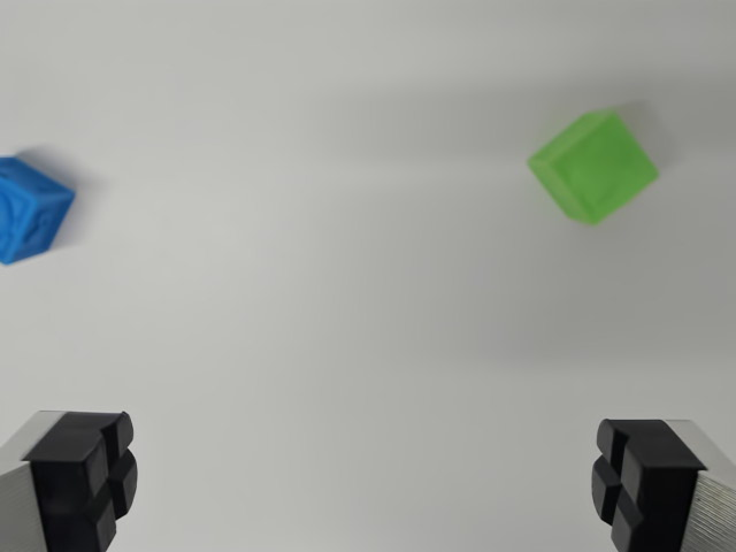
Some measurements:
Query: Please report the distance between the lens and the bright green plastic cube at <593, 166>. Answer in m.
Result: 0.387 meters
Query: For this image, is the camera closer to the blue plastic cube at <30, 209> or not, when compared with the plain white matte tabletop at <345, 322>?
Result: yes
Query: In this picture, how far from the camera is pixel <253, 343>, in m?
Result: 0.465 meters
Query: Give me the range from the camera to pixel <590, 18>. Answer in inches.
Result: 16.2 inches
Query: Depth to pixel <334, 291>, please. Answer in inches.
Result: 17.9 inches
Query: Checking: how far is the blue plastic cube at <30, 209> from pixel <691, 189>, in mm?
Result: 468 millimeters
